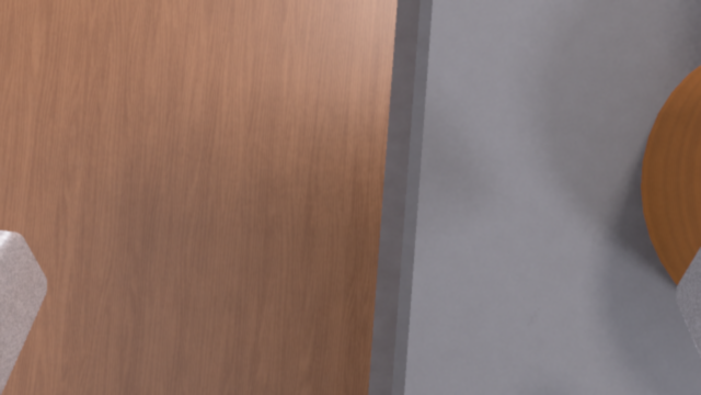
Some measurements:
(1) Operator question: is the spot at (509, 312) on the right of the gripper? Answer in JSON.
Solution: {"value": true}
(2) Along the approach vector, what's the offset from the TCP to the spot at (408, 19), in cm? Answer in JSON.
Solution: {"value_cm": 5.7}
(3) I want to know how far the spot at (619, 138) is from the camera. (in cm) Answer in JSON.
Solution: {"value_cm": 11.4}
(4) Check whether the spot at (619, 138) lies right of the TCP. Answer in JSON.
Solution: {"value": true}
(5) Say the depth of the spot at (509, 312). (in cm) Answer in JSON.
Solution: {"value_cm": 11.1}
